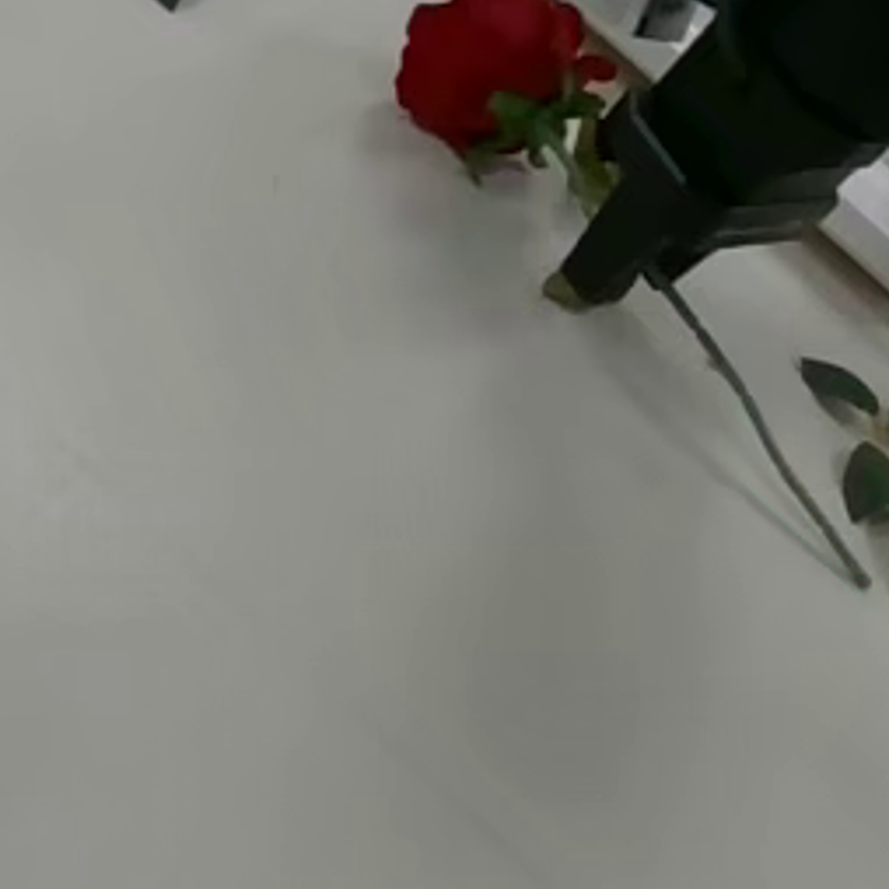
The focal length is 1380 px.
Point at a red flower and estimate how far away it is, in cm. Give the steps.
Position in the image: (449, 71)
Endpoints: (403, 111), (570, 8)
Apparent size = √((570 − 403)² + (111 − 8)²) = 196 px
True size ≈ 8.5 cm
Depth = focal length × true size ÷ apparent size = 1380 × 8.5 ÷ 196 = 59.8 cm
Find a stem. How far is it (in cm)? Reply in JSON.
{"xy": [659, 281], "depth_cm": 57.3}
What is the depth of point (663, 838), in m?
0.424
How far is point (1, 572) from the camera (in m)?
0.356
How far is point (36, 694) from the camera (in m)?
0.339
